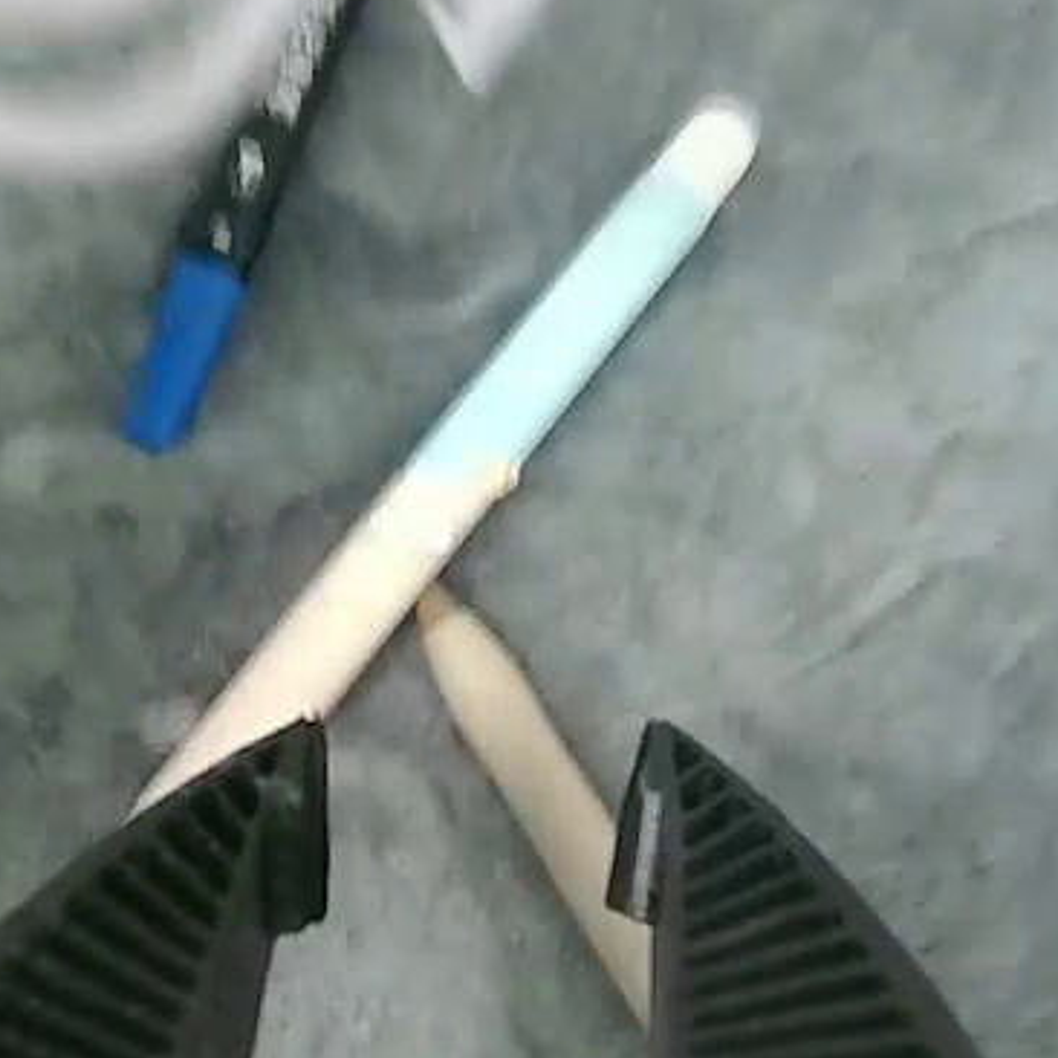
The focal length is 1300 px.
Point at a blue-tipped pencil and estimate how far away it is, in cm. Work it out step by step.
Position in the image: (489, 440)
Edge pixels: (422, 443), (494, 501)
Size in the image = sqrt((494 - 422)**2 + (501 - 443)**2) = 92 px
Actual size ~ 1.3 cm
Depth = focal length * actual size / size in the image = 1300 * 1.3 / 92 = 18.4 cm
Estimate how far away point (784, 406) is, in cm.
18.9
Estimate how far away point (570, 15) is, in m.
0.194
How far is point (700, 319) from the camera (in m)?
0.190
